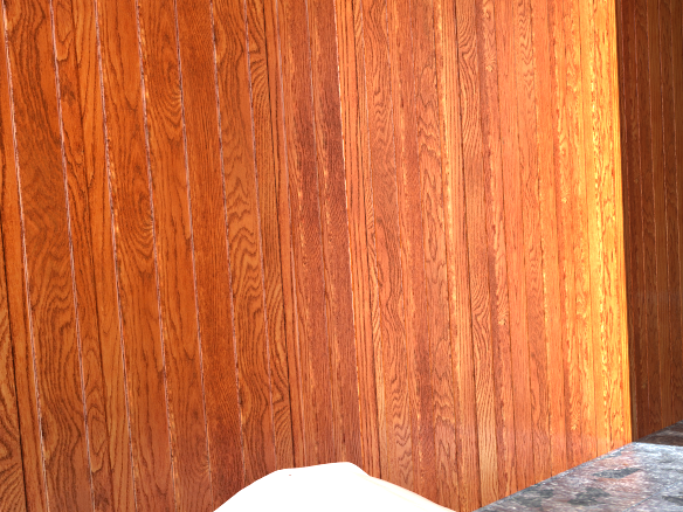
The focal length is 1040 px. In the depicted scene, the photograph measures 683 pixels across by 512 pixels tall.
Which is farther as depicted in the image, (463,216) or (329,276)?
(463,216)

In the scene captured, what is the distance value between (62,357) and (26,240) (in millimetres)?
266

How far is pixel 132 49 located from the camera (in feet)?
7.81

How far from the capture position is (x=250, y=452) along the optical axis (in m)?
2.63

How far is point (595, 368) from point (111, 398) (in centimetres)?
233

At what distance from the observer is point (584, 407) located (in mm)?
4007

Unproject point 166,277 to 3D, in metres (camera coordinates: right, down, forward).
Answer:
(-0.41, 0.05, 2.44)

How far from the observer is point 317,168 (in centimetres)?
286

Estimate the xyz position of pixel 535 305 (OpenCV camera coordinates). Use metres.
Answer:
(0.68, 0.18, 3.74)

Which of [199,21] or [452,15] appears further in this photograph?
[452,15]

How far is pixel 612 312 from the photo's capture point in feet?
13.8

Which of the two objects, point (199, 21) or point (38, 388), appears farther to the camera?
point (199, 21)

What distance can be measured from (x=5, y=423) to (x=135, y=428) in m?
0.34

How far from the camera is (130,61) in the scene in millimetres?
2374

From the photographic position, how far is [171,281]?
245 centimetres

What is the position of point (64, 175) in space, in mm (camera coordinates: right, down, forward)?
(-600, -175, 2226)

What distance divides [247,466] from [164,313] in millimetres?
483

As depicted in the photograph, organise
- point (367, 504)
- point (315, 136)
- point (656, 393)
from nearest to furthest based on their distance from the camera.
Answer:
1. point (367, 504)
2. point (315, 136)
3. point (656, 393)

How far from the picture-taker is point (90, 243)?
227 centimetres

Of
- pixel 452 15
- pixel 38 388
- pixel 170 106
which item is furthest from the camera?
pixel 452 15

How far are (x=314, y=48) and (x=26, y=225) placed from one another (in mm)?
1054

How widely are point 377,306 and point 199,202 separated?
2.45ft

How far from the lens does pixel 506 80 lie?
3627 millimetres
